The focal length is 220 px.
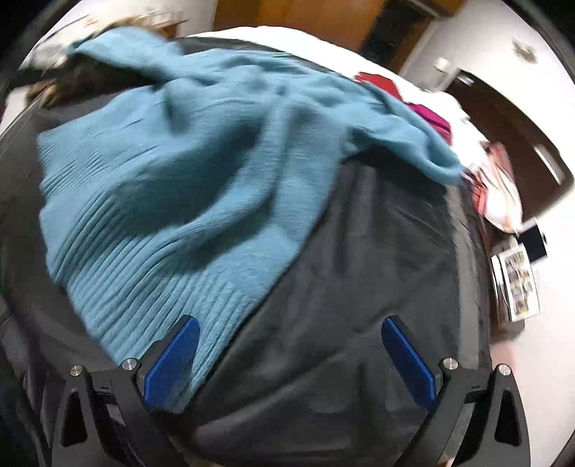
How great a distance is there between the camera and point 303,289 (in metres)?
0.172

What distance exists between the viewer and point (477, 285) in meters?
0.239

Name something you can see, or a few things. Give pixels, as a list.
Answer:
- sweater [172,172]
- small box [517,273]

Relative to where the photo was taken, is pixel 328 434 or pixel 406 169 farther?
pixel 406 169

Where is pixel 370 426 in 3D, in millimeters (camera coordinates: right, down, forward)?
(67, 146, 135)

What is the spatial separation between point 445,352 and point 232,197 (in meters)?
0.269

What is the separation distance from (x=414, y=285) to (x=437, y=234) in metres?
0.103

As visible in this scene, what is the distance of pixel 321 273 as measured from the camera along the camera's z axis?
0.596ft

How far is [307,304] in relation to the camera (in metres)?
0.168

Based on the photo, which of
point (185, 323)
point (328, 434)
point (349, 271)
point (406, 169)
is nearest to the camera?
point (185, 323)

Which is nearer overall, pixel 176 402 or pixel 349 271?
pixel 176 402

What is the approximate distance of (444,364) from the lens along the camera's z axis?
0.063m

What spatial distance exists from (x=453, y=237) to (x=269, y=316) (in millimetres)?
285

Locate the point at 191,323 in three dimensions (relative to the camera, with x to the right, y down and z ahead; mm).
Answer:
(-51, 36, 100)

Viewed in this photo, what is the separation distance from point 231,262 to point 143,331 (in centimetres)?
8.6

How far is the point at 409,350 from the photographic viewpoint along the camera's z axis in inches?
3.06

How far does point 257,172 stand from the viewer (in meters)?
0.185

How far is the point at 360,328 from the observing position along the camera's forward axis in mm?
170
